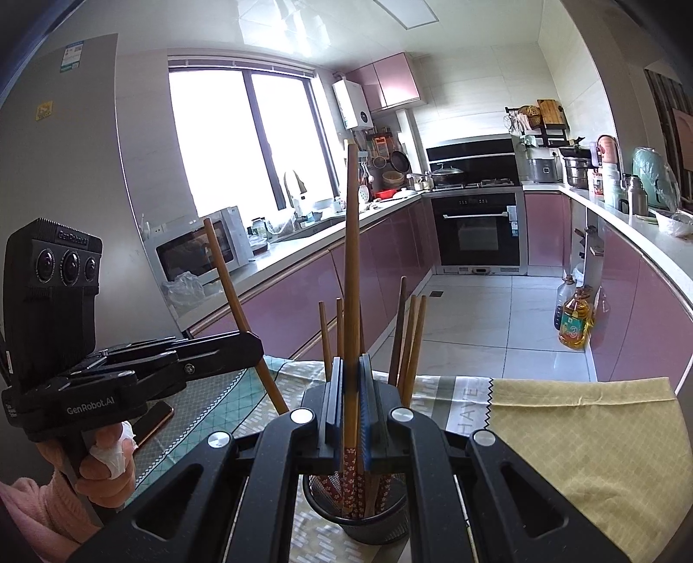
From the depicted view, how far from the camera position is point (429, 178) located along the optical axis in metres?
2.359

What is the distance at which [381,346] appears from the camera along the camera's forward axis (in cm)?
169.4

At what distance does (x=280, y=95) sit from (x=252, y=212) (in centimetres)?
113.0

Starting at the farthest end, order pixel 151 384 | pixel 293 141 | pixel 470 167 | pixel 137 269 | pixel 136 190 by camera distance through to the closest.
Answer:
1. pixel 470 167
2. pixel 293 141
3. pixel 136 190
4. pixel 137 269
5. pixel 151 384

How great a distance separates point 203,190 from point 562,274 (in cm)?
272.2

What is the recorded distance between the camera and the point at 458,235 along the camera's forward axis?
2.148m

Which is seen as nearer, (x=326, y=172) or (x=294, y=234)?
(x=294, y=234)

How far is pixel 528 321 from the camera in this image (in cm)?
145.0

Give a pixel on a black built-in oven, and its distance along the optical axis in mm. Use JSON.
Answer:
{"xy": [479, 230], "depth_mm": 2016}

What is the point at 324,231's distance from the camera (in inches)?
51.17

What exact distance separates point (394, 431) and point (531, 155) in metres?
2.767

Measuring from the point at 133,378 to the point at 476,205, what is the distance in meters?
2.320

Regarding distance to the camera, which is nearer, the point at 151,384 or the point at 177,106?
the point at 151,384

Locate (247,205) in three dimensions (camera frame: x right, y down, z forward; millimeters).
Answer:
(-658, -616, 1582)

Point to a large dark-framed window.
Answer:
(247,139)

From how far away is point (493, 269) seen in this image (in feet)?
6.901

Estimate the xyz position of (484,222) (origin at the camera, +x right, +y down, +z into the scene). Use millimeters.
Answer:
(1140, -645, 1954)

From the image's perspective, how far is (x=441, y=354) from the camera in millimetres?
1459

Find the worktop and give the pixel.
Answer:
(584,438)

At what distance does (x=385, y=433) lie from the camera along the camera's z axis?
75mm
